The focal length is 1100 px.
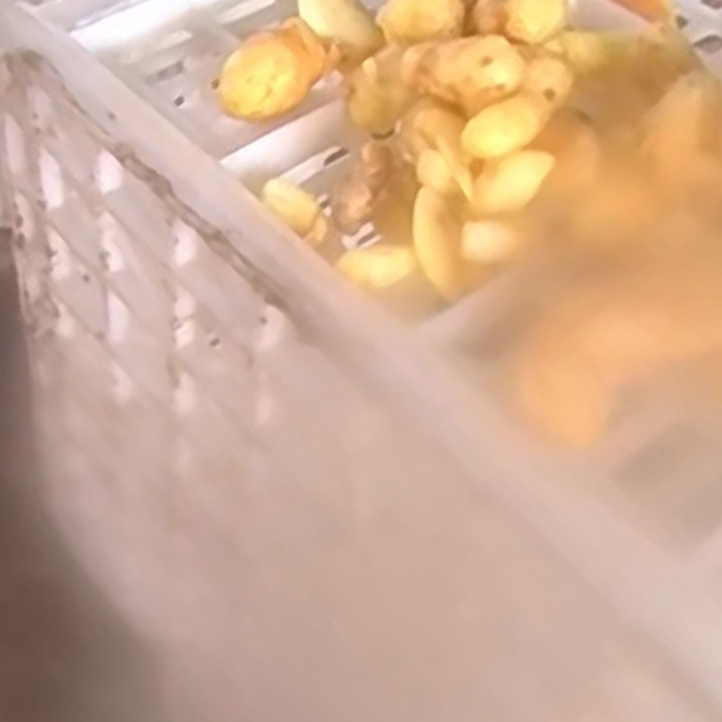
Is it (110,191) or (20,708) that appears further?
(20,708)

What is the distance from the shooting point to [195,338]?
14.40 inches

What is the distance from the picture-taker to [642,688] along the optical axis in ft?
0.87

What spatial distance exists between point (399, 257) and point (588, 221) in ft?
0.17

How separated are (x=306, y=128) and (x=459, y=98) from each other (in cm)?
5.0

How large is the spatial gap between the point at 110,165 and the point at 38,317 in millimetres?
141

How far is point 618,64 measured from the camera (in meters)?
0.35

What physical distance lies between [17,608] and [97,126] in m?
0.61

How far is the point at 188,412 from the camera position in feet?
1.29

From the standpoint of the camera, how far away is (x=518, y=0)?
32.4 centimetres

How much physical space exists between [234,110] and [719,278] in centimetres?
14.4

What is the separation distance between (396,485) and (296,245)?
70 mm

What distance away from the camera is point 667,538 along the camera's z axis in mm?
265

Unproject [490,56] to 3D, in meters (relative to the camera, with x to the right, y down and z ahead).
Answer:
(0.035, -0.084, 0.302)

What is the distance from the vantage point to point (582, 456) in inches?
10.72

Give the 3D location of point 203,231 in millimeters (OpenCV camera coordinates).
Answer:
(-46, -38, 313)

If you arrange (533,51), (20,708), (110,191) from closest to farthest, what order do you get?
(533,51) < (110,191) < (20,708)

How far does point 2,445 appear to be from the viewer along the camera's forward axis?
966mm

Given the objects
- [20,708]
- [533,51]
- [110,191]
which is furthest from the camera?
[20,708]

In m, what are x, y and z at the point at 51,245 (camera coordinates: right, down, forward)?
(-0.121, -0.045, 0.419)

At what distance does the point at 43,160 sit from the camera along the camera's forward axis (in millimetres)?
384

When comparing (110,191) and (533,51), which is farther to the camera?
(110,191)
